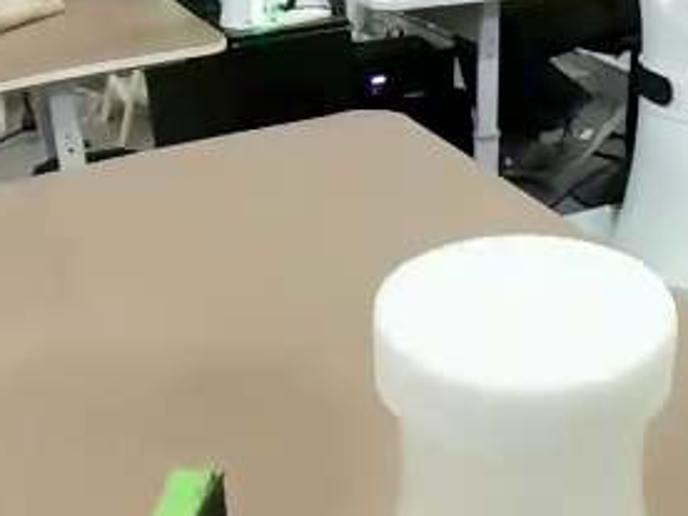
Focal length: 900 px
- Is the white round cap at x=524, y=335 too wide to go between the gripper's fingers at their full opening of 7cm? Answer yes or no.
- No.
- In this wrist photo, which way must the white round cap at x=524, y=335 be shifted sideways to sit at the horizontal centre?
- Left.
